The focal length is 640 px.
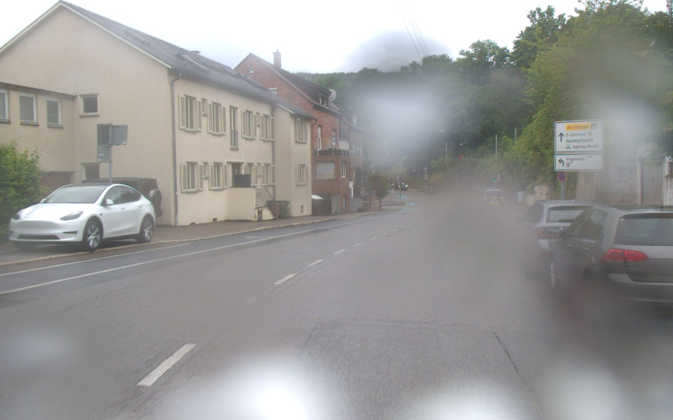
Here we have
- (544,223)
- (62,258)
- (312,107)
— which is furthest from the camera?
(312,107)

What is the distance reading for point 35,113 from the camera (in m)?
25.8

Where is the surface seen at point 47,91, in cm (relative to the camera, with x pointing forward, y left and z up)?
(2837, 1280, 502)

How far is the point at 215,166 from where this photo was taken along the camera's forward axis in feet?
104

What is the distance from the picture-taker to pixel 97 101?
27.8 meters

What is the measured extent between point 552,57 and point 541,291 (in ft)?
88.8

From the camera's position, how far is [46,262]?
526 inches

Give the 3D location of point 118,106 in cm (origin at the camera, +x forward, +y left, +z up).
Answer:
(2766, 941, 425)

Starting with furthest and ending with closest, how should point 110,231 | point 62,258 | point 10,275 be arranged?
point 110,231 → point 62,258 → point 10,275

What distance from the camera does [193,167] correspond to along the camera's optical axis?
29.7 metres

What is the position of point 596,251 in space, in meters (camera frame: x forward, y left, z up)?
(7.85, -3.19, -0.48)

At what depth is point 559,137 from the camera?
26585 mm

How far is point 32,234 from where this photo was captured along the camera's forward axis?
14.8 m

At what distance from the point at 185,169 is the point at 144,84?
386 cm

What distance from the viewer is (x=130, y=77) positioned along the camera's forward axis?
27.5 m

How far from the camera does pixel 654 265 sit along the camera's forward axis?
7421 mm

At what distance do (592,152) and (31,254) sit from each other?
2067cm

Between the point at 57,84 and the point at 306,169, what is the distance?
18.6m

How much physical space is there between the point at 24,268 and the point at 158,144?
1541 cm

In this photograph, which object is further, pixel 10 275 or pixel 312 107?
pixel 312 107

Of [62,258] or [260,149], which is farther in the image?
[260,149]

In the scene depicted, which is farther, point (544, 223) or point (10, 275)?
point (544, 223)

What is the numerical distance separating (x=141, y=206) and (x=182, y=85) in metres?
11.6
